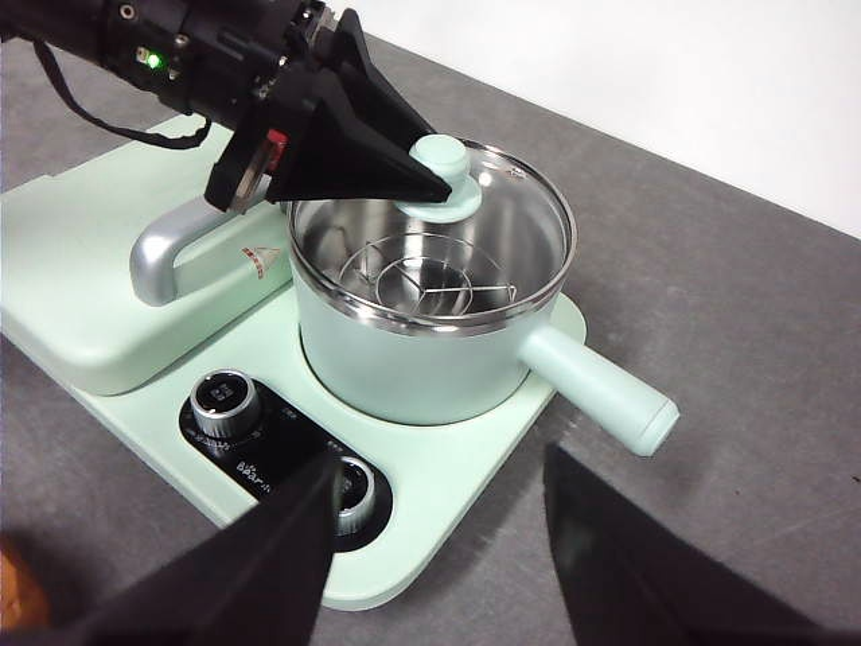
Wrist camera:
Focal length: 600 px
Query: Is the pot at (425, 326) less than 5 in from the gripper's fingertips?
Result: no
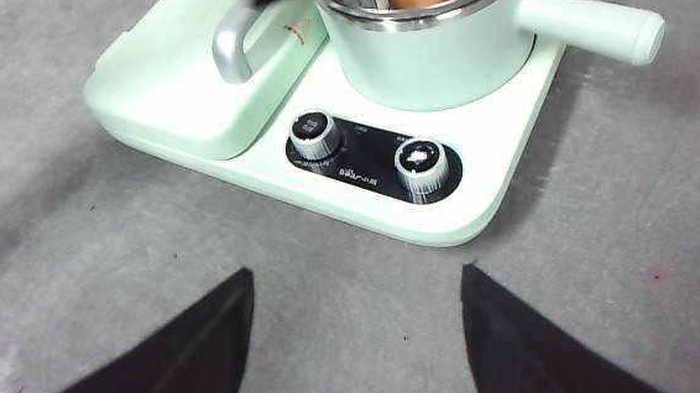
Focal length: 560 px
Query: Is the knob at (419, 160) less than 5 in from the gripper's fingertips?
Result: no
